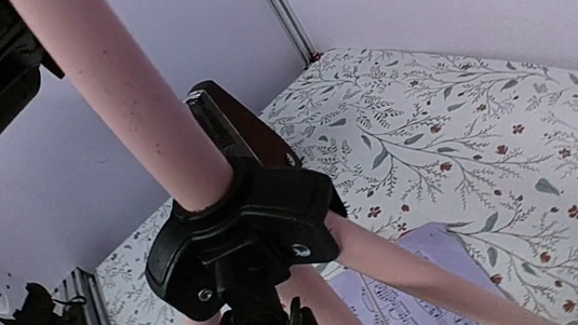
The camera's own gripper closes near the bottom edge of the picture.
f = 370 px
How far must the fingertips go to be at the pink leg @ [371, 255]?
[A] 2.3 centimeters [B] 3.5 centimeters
[B] 3.5 centimeters
